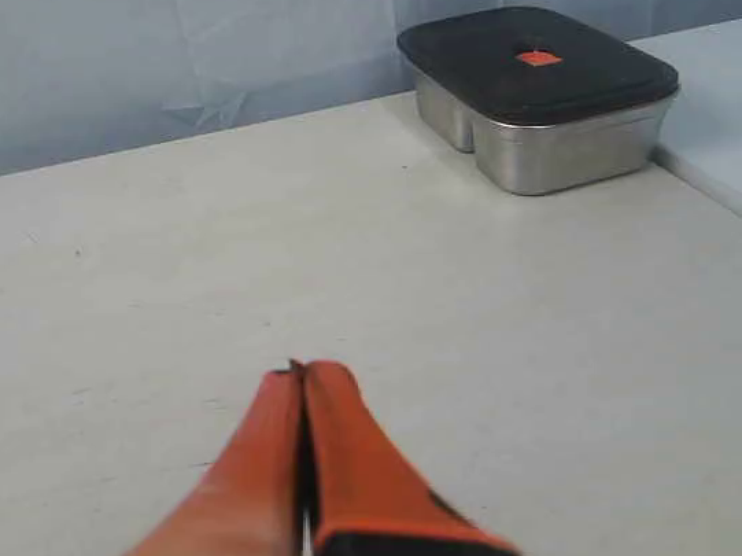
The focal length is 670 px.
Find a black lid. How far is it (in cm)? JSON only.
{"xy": [602, 76], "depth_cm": 48.5}
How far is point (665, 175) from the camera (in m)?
0.49
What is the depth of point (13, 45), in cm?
64.3
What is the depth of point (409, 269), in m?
0.44
